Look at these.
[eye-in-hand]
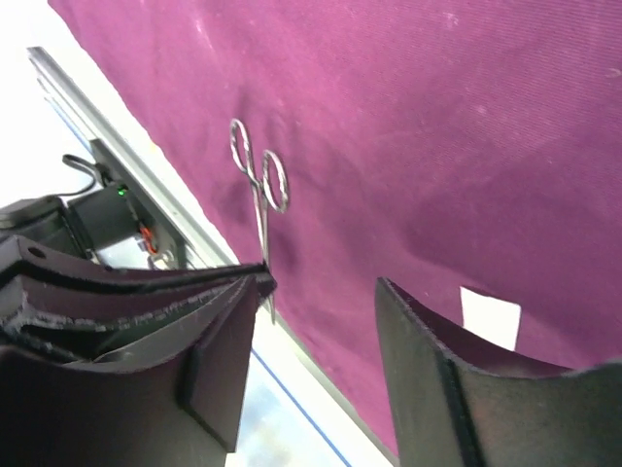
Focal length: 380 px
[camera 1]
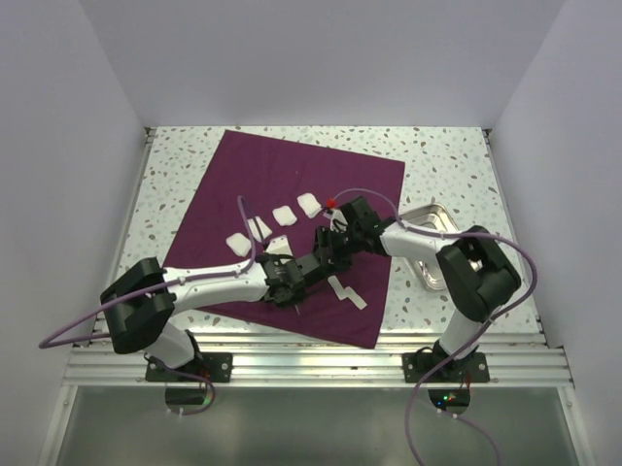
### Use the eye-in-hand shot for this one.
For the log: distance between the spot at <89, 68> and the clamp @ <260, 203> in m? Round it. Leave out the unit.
0.28

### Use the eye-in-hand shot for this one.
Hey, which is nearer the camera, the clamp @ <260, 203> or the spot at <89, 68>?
clamp @ <260, 203>

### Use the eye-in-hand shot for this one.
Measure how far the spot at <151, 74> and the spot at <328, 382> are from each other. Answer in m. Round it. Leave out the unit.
0.27

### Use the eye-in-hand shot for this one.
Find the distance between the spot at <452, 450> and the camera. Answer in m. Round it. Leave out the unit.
0.07

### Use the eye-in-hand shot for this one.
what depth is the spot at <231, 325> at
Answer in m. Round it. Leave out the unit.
0.11

